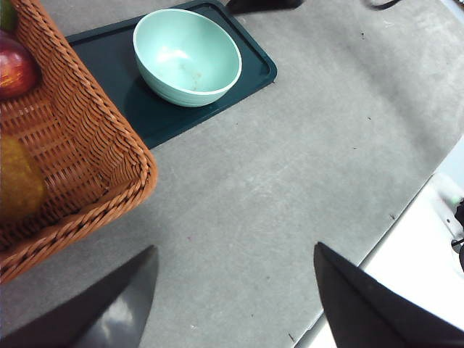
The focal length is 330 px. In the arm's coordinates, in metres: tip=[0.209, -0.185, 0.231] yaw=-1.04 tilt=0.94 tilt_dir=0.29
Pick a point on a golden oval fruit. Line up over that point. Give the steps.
Golden oval fruit: pixel (17, 182)
Where the gripper would land: (168, 324)
Error right in the image ≈ -0.131 m
Error up in the image ≈ 0.087 m
Image right, in the arm's axes = (cos(yaw), sin(yaw)) = (cos(-1.04), sin(-1.04)) = (0.506, -0.862)
Image up, in the arm's axes = (-sin(yaw), cos(yaw)) = (0.862, 0.506)
Move = error right * image right + error up * image up = -0.131 * (0.506, -0.862) + 0.087 * (0.862, 0.506) = (0.009, 0.157) m
New position = tip + move = (0.209, -0.185) + (0.009, 0.157) = (0.218, -0.028) m
Length of the move = sqrt(0.009^2 + 0.157^2) = 0.157 m
Lined up before the move (within 0.02 m)? 0.157 >= 0.02, so no
